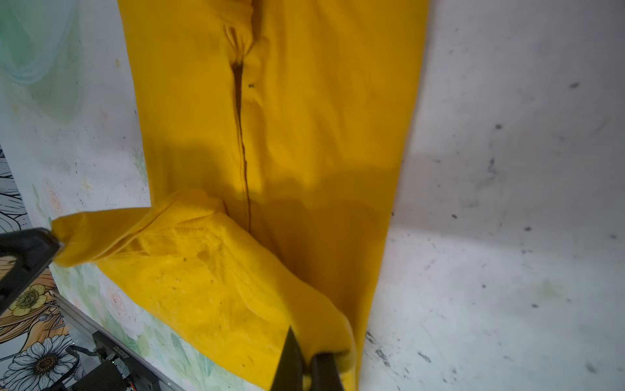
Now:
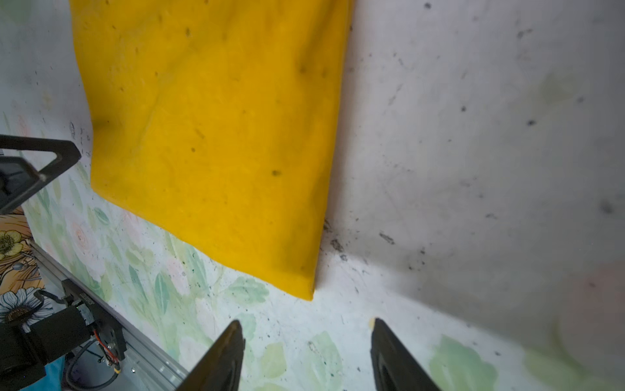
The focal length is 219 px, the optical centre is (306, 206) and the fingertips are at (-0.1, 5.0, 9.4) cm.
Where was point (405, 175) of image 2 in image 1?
[439, 318]
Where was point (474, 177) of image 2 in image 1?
[494, 330]
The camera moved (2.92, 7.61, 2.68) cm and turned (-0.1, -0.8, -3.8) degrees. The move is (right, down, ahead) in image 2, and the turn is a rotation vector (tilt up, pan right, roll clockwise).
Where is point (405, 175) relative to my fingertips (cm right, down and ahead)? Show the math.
In image 1: (439, 318)
Lens distortion: small
Without the rotation = (439, 318) rotated by (0.1, 0.8, 3.8) degrees = (435, 327)
Shift in y = 327 - 175 = 152 px
Pixels from centre = 327 - 206 = 121 px
Depth = (focal length · move down - pixels from centre · move ahead) / shift = (219 · 7.61 - 121 · 2.68) / 152 = (1666.59 - 324.28) / 152 = 1342.31 / 152 = 8.8 cm
Right of the camera = (x - centre x) · depth / focal length = (405 - 306) · 8.8 / 219 = 4.0 cm
Down from the camera = (y - centre y) · depth / focal length = (175 - 206) · 8.8 / 219 = -1.2 cm
From the fingertips = (right, down, depth) - fingertips = (4.0, -1.2, 8.8) - (-0.1, 5.0, 9.4) = (4.1, -6.2, -0.6) cm
Would the fingertips close on that exact spot? no
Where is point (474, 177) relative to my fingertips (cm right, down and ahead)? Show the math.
In image 1: (494, 330)
Lens distortion: small
Without the rotation = (494, 330) rotated by (0.1, 0.8, 3.8) degrees = (490, 343)
Shift in y = 343 - 177 = 166 px
Pixels from centre = 343 - 206 = 137 px
Depth = (focal length · move down - pixels from centre · move ahead) / shift = (219 · 7.61 - 137 · 2.68) / 166 = (1666.59 - 367.16) / 166 = 1299.43 / 166 = 7.8 cm
Right of the camera = (x - centre x) · depth / focal length = (474 - 306) · 7.8 / 219 = 6.0 cm
Down from the camera = (y - centre y) · depth / focal length = (177 - 206) · 7.8 / 219 = -1.0 cm
From the fingertips = (right, down, depth) - fingertips = (6.0, -1.0, 7.8) - (-0.1, 5.0, 9.4) = (6.1, -6.0, -1.6) cm
Would the fingertips close on that exact spot? no
